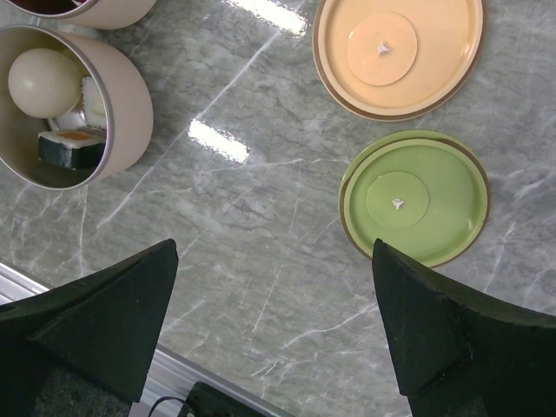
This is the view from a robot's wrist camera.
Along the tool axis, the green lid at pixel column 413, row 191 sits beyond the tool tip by 0.10m.
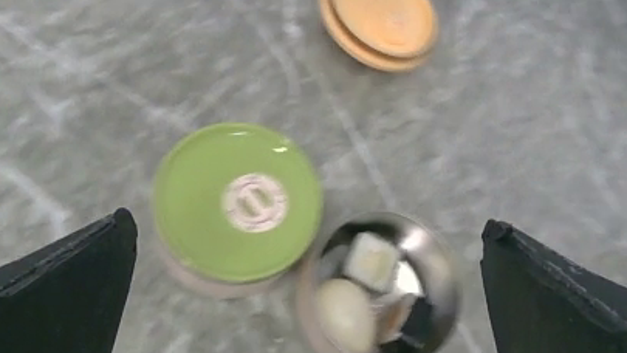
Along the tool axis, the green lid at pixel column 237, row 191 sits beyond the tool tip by 0.17m.
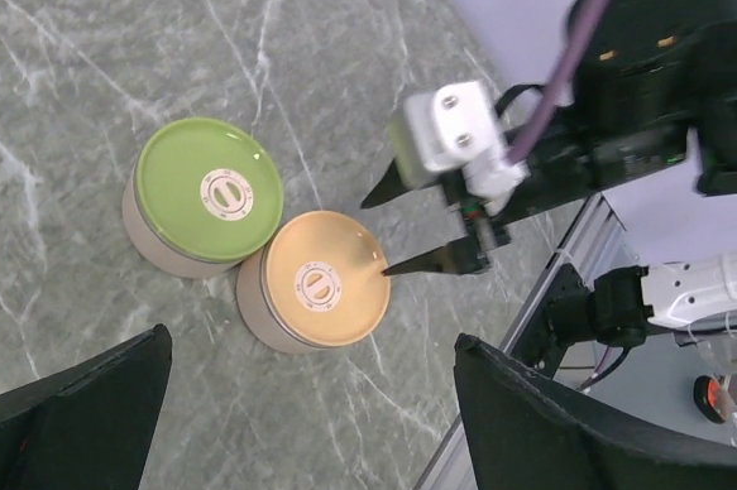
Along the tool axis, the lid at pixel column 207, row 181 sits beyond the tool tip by 0.22m.
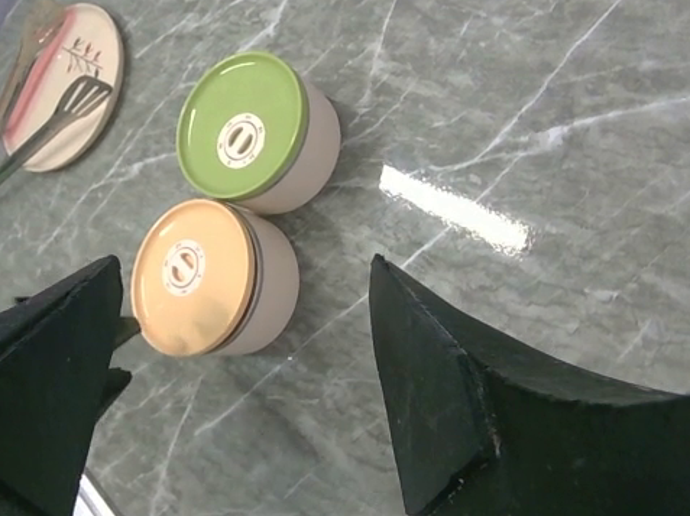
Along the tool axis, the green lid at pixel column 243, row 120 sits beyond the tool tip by 0.24m.
